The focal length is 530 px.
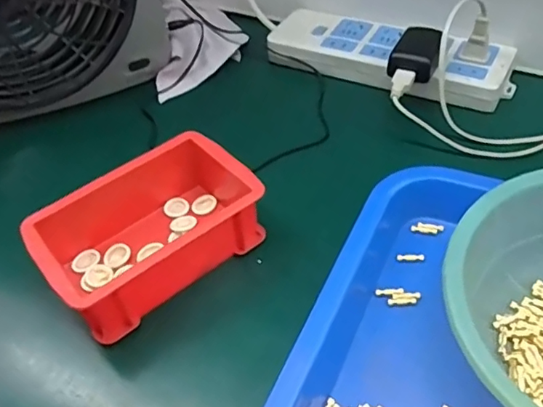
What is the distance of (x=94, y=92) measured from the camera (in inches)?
21.56

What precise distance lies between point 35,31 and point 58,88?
6.6 cm

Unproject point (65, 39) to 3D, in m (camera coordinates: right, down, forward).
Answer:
(-0.198, -0.157, 0.506)

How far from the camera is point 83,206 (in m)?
0.382

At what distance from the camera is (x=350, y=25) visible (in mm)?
561

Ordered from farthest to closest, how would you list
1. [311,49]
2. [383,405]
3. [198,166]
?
1. [311,49]
2. [198,166]
3. [383,405]

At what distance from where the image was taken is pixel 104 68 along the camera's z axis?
1.765 feet

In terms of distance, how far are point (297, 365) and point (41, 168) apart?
402 mm

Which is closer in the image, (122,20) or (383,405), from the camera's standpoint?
(383,405)

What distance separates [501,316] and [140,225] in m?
0.269

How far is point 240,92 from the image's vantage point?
584 mm

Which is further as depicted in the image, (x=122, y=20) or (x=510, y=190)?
(x=122, y=20)

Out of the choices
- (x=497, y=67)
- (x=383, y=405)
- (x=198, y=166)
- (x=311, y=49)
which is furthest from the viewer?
(x=311, y=49)

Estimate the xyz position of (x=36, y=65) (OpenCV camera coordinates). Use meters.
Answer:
(-0.230, -0.135, 0.516)

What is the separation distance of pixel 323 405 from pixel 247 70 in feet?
1.275

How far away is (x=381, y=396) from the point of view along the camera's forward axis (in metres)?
0.309

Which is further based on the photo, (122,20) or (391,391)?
(122,20)

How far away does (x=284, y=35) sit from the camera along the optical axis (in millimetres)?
562

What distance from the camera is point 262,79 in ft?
1.933

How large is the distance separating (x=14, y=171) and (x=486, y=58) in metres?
0.489

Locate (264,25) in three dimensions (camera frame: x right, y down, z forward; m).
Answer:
(-0.008, -0.199, 0.593)

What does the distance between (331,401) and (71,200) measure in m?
0.224

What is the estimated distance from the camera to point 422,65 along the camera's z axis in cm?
46.2
